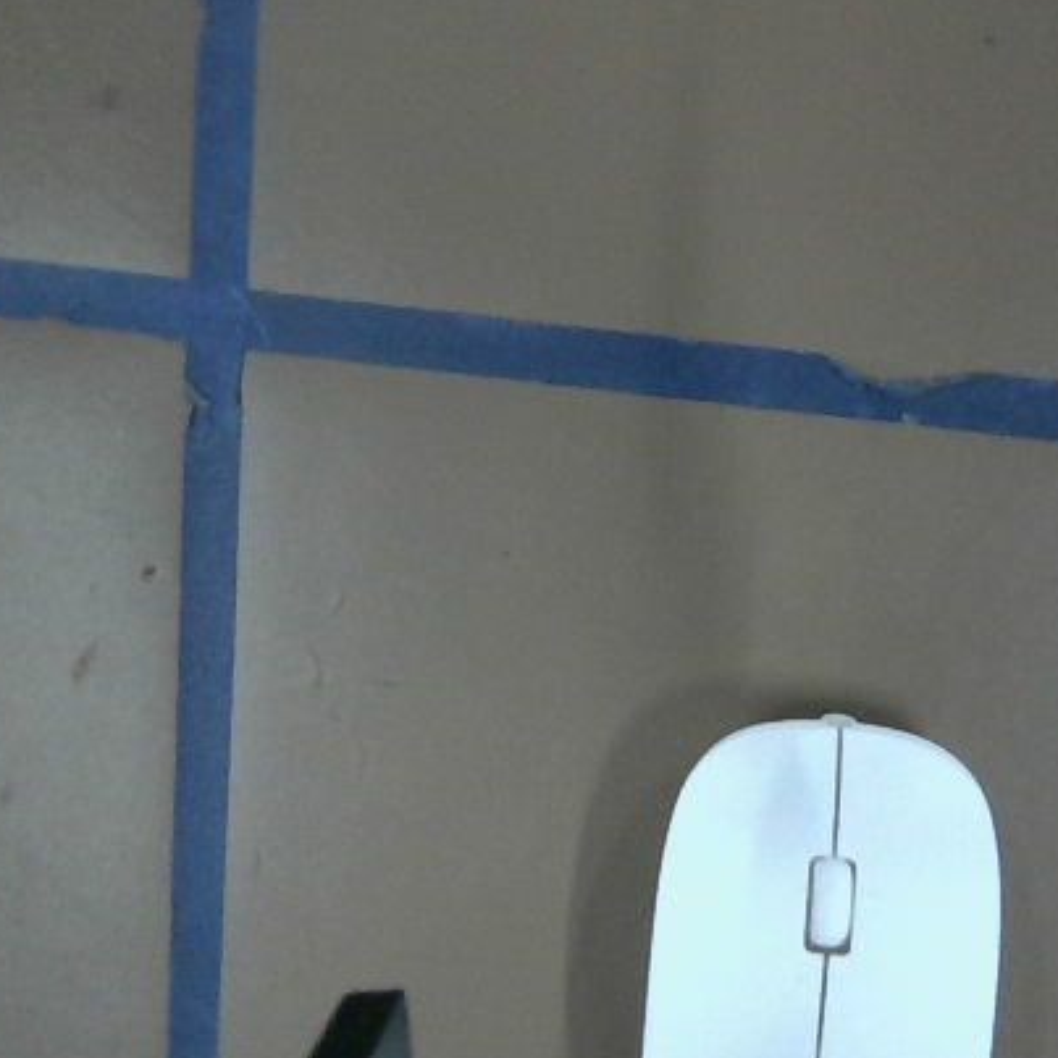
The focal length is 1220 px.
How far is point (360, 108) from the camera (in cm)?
19.8
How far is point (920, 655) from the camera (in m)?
0.211
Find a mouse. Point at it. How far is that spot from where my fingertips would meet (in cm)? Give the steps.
Where the fingertips would meet: pixel (772, 1011), depth: about 16.0 cm
Mouse: pixel (825, 899), depth: about 19.8 cm
Ahead = object depth - fingertip depth = 19.8 - 16.0 = 3.8 cm
Right of the fingertips: about 1.1 cm
Down from the fingertips: about -0.5 cm
Straight-line distance = sqrt(ahead^2 + right^2 + down^2) = sqrt(3.8^2 + 1.1^2 + (-0.5)^2) = 4.0 cm
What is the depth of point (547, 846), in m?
0.222
